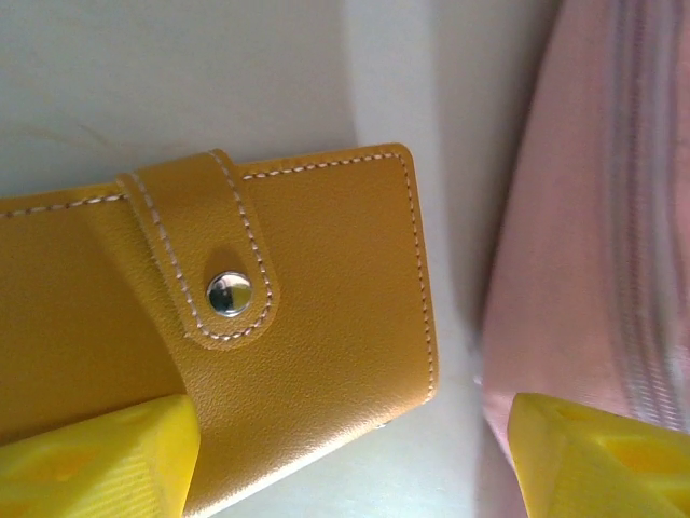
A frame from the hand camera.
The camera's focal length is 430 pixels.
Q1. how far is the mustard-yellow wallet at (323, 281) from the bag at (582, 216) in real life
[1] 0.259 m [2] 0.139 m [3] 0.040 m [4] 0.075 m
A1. 4

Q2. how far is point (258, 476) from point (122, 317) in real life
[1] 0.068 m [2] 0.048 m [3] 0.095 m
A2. 2

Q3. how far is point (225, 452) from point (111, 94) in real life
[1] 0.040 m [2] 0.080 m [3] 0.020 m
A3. 2

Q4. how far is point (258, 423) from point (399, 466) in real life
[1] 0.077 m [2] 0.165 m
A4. 1

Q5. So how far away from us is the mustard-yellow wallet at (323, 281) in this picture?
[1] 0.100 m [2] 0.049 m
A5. 1

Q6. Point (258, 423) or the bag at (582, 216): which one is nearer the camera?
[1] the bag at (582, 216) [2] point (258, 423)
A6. 2

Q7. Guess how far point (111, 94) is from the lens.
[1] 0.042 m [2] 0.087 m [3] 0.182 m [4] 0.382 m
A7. 2

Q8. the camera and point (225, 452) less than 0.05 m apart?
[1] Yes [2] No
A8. 2

